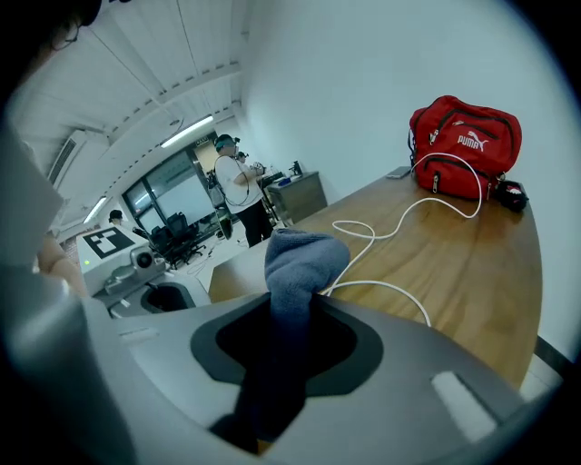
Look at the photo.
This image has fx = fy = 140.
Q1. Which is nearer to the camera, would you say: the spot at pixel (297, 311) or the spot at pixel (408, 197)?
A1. spot at pixel (297, 311)

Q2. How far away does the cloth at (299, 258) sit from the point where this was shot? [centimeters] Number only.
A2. 10.2

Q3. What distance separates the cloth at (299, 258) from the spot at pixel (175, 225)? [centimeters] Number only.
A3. 384.5

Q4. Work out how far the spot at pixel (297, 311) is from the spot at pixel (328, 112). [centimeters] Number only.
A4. 126.9

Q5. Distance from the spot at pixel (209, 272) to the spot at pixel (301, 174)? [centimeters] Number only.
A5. 209.0

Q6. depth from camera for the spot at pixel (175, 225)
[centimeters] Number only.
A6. 274.9

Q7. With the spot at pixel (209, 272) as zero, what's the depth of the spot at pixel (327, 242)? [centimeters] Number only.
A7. -193.9

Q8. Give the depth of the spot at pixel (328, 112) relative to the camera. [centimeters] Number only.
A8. 85.8

